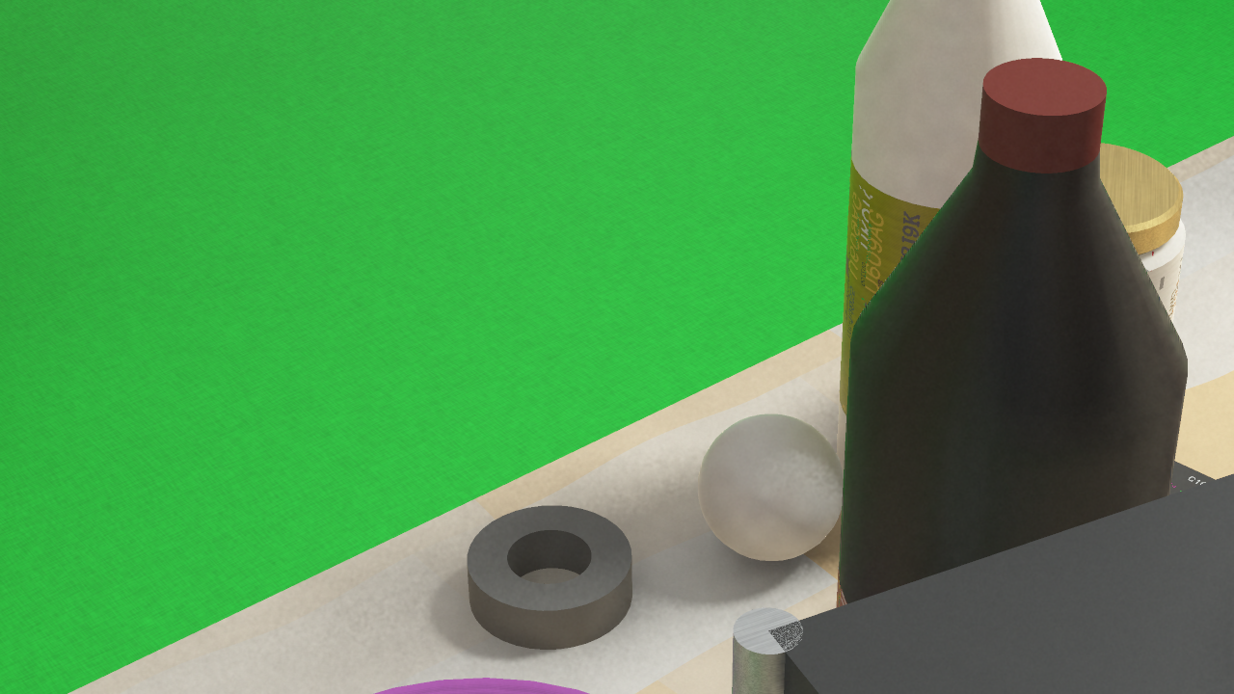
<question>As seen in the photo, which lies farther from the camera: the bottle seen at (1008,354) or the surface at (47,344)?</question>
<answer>The surface at (47,344).</answer>
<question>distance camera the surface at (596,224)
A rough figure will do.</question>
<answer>Approx. 2.7 m.</answer>
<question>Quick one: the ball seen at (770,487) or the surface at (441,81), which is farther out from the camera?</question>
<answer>The surface at (441,81).</answer>
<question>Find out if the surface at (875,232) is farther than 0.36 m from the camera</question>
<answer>Yes.</answer>
